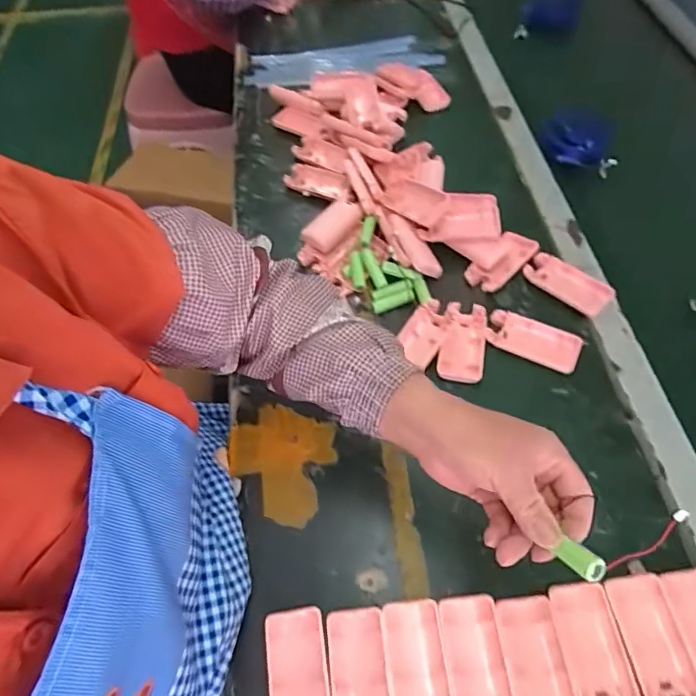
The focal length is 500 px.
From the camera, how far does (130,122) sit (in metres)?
1.313

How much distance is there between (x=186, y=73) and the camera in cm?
118.8

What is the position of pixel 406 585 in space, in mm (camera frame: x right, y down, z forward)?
(51, 207, 433)

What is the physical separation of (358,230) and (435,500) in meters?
0.339

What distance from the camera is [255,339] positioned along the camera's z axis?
390mm

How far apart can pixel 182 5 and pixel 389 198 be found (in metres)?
0.750

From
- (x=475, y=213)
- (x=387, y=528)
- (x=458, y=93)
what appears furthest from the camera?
(x=458, y=93)

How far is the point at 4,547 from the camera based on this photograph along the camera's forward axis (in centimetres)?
19.2

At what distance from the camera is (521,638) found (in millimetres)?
386

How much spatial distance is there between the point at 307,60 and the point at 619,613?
0.903 metres

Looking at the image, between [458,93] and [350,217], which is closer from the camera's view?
[350,217]

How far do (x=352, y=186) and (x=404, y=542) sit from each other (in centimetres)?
44.3

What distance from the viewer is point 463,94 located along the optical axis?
822mm

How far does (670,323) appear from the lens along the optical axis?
2.793 ft

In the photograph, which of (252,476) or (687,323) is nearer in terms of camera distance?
(252,476)

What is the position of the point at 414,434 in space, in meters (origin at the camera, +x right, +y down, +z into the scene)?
(0.045, 0.058, 0.336)

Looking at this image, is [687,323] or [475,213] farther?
[687,323]

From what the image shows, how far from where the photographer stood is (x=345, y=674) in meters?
0.385

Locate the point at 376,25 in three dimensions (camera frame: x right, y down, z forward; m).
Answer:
(0.055, -0.630, 0.971)

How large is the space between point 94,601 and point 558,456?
0.267m

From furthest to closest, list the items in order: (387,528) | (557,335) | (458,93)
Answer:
1. (458,93)
2. (557,335)
3. (387,528)

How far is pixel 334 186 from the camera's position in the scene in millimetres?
681

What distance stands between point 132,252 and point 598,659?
44.3cm
